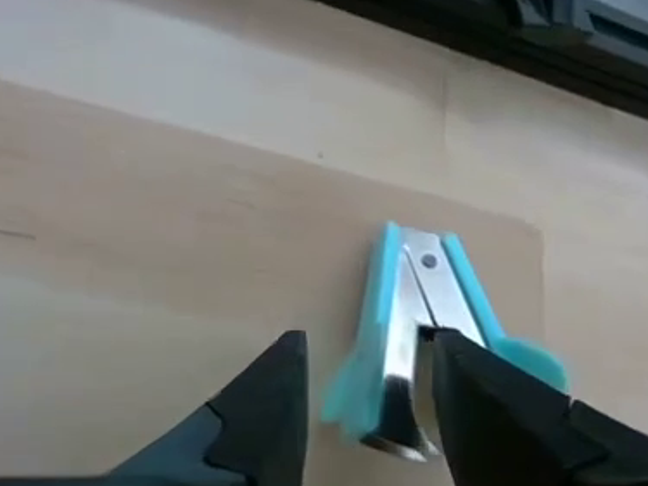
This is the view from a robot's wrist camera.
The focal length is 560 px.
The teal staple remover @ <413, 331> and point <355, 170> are 5.3 centimetres apart.
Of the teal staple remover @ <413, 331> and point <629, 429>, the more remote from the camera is the teal staple remover @ <413, 331>.
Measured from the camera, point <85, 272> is 12.2 centimetres away.
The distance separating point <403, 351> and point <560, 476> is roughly 5.7 centimetres.
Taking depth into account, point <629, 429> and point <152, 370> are 9.1 centimetres apart.
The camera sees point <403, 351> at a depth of 11.7 centimetres.
